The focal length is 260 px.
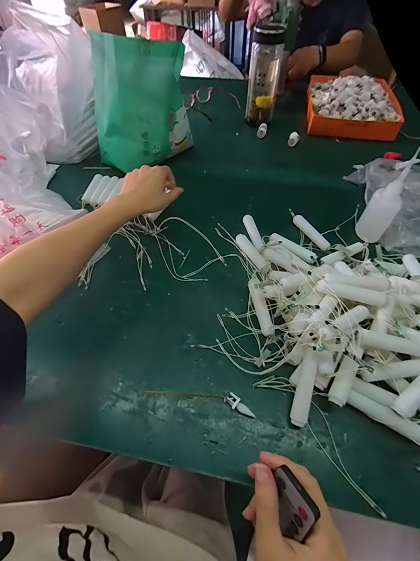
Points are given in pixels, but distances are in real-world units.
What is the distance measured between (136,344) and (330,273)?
0.963ft

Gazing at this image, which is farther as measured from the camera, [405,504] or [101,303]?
[101,303]

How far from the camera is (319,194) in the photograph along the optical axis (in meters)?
0.569

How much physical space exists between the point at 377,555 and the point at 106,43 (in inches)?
37.95

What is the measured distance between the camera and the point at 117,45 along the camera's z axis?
457mm

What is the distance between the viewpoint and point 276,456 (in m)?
0.220

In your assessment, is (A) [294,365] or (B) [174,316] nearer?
(A) [294,365]

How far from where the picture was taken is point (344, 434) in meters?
0.307

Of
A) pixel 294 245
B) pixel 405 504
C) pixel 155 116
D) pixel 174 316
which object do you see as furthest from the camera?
pixel 155 116

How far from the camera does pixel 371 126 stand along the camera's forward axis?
2.227ft

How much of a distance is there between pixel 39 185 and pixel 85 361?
1.084 feet

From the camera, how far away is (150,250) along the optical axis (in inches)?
19.31

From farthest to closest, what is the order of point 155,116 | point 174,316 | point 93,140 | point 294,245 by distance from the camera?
point 93,140
point 155,116
point 294,245
point 174,316

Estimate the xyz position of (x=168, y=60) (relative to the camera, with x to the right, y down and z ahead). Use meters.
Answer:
(-0.076, -0.398, 0.478)

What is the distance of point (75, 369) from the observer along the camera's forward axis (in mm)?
353

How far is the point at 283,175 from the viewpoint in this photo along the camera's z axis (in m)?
0.613

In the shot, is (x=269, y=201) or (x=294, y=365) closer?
(x=294, y=365)

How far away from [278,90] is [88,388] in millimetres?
885

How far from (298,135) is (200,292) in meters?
0.541

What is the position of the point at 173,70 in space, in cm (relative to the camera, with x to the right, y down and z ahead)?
(-6.9, -39.6, 49.9)

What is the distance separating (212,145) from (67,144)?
356mm

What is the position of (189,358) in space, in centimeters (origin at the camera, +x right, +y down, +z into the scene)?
(-2.8, 10.8, 36.6)

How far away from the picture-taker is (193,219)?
0.529 meters
